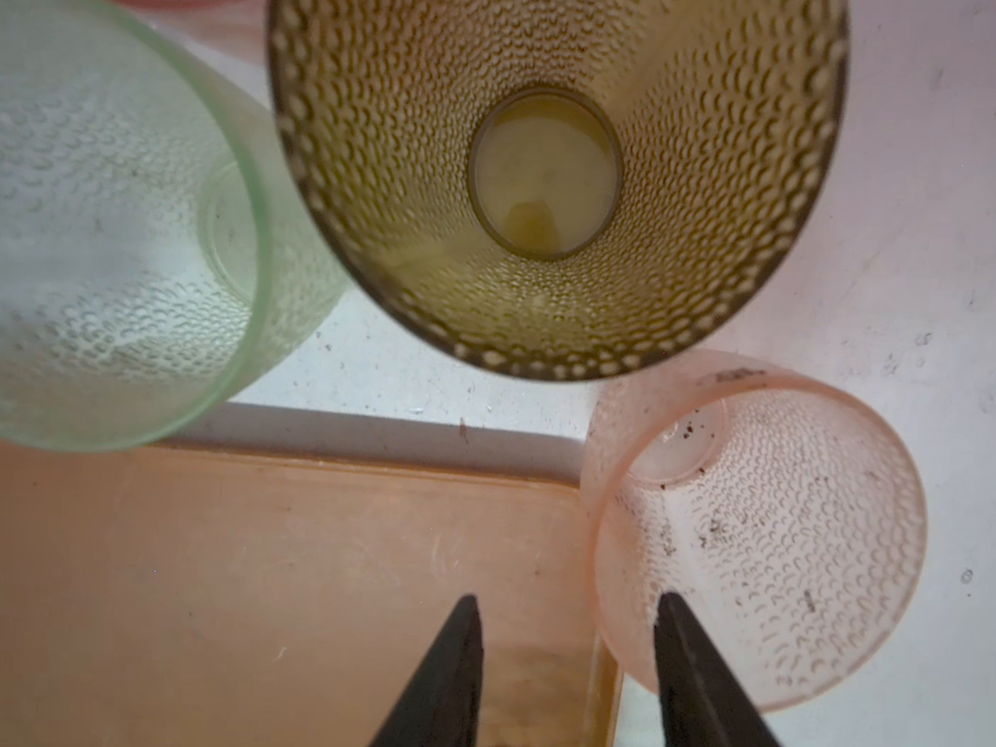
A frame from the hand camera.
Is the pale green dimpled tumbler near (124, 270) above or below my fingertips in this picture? above
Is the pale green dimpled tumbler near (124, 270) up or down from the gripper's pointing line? up
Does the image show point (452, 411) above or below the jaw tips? above
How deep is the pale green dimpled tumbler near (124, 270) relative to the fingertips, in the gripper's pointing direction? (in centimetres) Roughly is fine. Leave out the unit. 7
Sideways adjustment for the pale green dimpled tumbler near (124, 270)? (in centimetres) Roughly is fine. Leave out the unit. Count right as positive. -12
